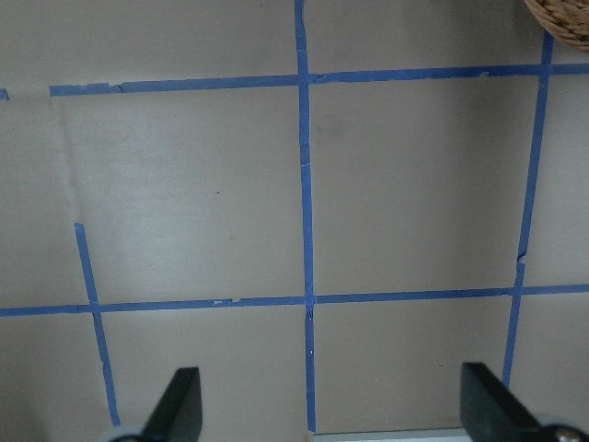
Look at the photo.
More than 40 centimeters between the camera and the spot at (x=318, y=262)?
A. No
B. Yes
B. Yes
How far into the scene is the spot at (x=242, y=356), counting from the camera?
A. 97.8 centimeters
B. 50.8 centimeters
B. 50.8 centimeters
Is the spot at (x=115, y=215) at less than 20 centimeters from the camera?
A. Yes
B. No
B. No
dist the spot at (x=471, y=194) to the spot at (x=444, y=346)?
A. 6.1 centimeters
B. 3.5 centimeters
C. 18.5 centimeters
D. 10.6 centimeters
C. 18.5 centimeters
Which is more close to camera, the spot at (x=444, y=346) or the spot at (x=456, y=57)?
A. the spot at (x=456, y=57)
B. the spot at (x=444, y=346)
A. the spot at (x=456, y=57)
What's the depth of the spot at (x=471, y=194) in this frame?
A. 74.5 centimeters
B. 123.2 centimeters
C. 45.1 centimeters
C. 45.1 centimeters
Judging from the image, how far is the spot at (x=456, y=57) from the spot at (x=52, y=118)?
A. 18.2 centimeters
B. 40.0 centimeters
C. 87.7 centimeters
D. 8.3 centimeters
B. 40.0 centimeters
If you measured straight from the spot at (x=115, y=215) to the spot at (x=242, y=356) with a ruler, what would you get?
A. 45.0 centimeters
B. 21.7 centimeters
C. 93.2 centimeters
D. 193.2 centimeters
B. 21.7 centimeters
